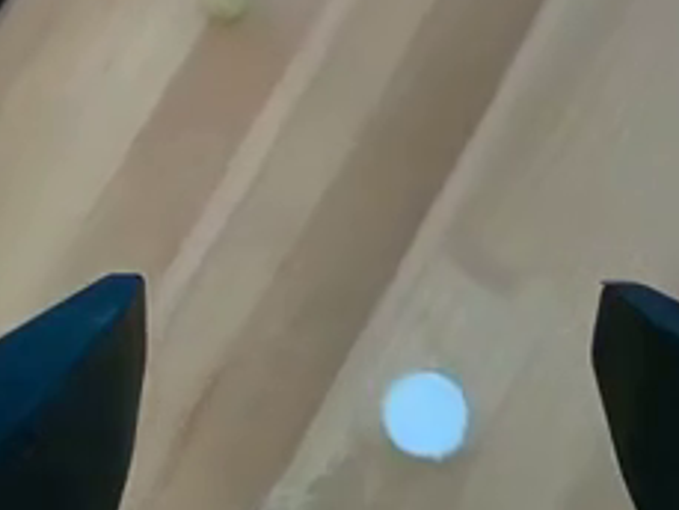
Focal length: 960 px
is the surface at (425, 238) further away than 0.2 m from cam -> yes
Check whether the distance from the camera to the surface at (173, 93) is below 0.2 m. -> no
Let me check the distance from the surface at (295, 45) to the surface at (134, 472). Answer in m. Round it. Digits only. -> 0.21
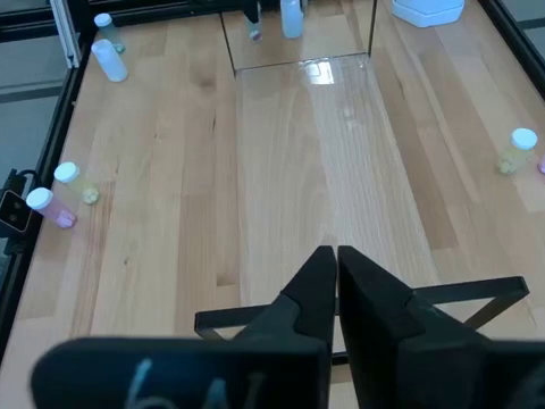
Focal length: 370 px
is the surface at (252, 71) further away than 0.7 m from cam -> no
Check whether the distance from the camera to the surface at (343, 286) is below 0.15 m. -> yes
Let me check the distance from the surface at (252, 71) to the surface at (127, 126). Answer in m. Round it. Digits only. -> 0.21
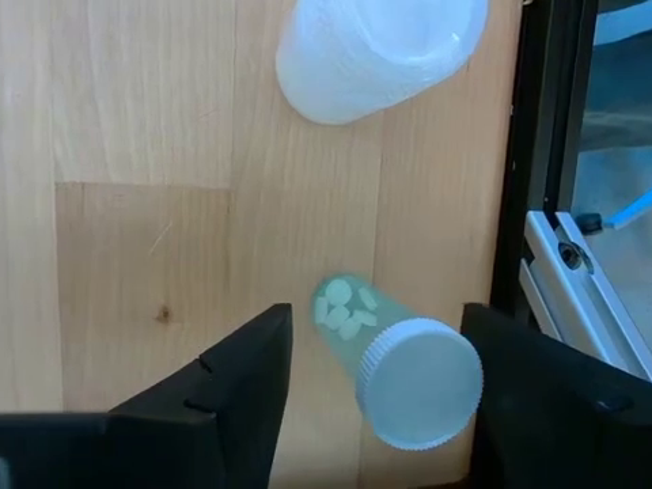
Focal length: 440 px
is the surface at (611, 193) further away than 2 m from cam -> no
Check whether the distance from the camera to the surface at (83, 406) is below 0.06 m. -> no
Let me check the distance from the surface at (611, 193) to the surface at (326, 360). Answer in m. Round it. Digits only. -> 1.30
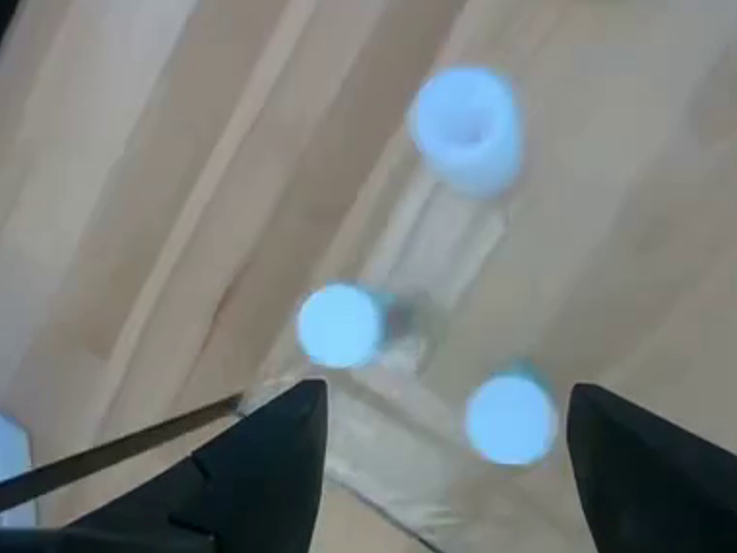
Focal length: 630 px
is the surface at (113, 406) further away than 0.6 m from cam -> no
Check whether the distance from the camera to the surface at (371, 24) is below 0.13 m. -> no
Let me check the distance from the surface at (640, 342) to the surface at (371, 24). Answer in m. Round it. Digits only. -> 0.19
